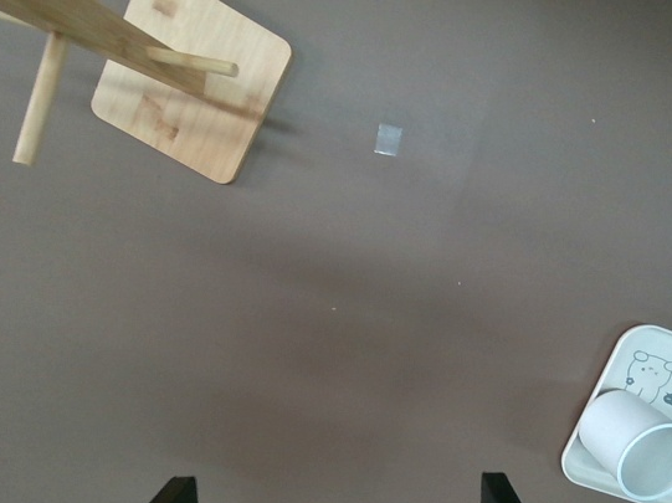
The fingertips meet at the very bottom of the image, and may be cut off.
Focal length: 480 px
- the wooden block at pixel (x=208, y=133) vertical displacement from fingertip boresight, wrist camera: 21.0cm up
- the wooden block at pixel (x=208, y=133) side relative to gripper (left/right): Left
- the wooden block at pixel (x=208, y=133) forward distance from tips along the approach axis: 35.5cm
